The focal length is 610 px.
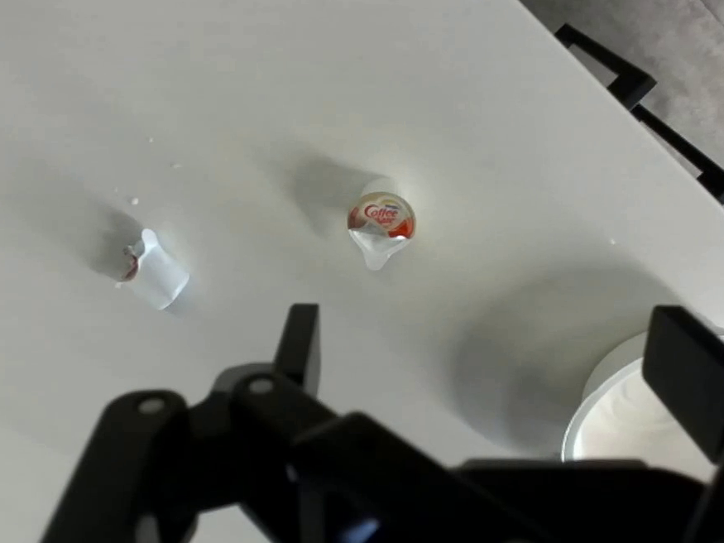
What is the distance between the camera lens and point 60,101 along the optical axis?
0.315m

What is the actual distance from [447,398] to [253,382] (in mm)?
314

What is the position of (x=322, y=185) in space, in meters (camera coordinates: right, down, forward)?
(-0.022, -0.048, 0.333)

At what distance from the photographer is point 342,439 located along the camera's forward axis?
0.092 metres

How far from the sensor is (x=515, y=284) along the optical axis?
1.187ft

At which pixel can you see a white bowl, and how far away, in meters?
(635, 424), 0.403 meters

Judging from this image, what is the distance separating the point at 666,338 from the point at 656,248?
22.1 cm

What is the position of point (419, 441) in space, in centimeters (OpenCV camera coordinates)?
(4.1, 12.2, 43.4)

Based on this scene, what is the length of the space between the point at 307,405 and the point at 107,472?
0.112 feet

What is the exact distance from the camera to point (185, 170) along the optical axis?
33.2cm

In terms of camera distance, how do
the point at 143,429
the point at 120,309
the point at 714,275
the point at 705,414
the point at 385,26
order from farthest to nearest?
the point at 120,309, the point at 714,275, the point at 385,26, the point at 705,414, the point at 143,429

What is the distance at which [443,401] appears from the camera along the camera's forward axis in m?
0.412

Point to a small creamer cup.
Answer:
[381,218]

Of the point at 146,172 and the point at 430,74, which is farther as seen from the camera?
the point at 146,172

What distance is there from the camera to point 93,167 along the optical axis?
333mm

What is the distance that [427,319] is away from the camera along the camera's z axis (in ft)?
1.237

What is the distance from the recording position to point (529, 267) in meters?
0.355

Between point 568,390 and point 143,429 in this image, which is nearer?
point 143,429

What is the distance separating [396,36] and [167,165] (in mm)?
140
